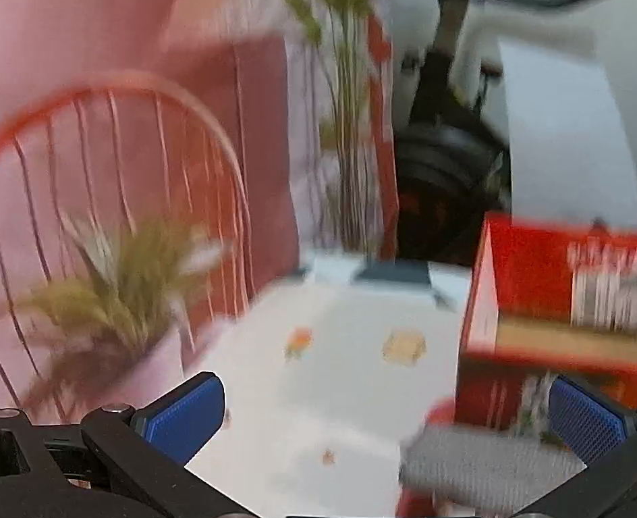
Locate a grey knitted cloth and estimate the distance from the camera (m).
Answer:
[483,469], 0.301 m

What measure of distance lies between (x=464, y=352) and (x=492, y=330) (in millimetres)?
170

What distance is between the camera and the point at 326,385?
506 millimetres

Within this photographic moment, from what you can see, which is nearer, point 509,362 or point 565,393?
point 565,393

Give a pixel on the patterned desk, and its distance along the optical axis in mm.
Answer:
(328, 364), 537 mm

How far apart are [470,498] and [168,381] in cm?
33.4

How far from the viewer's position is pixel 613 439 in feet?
0.290

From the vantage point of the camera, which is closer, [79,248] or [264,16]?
[79,248]

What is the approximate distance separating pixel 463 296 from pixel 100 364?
1.450 ft

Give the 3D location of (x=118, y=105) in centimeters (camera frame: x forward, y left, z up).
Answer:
(38.1, 16.8, 12.5)

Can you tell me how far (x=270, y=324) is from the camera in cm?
60.8

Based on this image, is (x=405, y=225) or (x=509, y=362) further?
(x=405, y=225)

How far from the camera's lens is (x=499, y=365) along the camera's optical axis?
33.5 cm

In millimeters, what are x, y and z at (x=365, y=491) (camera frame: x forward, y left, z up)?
(387, -35, -192)

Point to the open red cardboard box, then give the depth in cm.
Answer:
[631, 337], 50.5 cm

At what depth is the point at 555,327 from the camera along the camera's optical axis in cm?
53.9

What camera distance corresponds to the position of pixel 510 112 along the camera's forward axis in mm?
947

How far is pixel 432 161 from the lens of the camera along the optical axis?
1.092 metres

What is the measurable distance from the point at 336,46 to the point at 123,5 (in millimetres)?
430

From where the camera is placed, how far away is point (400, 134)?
3.605 ft
